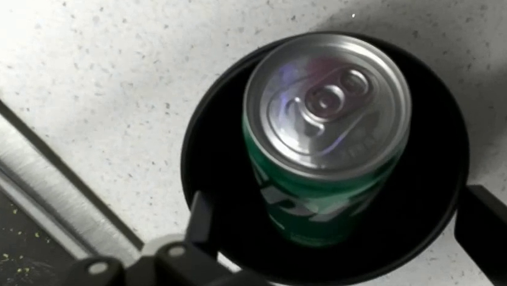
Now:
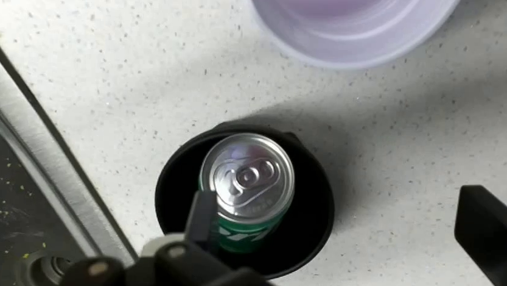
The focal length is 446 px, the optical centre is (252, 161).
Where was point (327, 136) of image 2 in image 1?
[413, 48]
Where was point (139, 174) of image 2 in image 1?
[160, 172]
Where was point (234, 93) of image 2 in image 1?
[264, 17]
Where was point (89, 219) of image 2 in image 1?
[110, 250]
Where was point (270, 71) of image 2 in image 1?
out of view
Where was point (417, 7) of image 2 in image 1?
out of view
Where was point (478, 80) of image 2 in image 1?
out of view
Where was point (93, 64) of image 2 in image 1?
[60, 29]
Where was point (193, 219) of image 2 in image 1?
on the gripper
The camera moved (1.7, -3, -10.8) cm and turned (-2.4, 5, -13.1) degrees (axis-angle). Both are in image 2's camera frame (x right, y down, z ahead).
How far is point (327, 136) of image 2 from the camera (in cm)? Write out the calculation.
In image 1: (413, 48)
Lens distortion: small
Without the rotation = (413, 48) rotated by (2.4, -5, 13.1) degrees = (395, 66)
Parallax in y = 66 - 136 = -70 px
Pixels from centre = 66 - 161 = -95 px
Depth = (focal length * move down - pixels from centre * move ahead) / parallax = (446 * (-3) - (-95) * (-10.8)) / (-70) = (-1338 - 1026) / (-70) = -2364 / (-70) = 33.8 cm
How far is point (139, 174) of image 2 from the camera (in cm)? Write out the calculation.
In image 1: (160, 172)
Lens distortion: small
Without the rotation = (160, 172) rotated by (2.4, -5, 13.1) degrees = (121, 127)
Parallax in y = 127 - 174 = -47 px
Pixels from centre = 127 - 161 = -34 px
Depth = (focal length * move down - pixels from centre * move ahead) / parallax = (446 * (-3) - (-34) * (-10.8)) / (-47) = (-1338 - 367.2) / (-47) = -1705.2 / (-47) = 36.3 cm
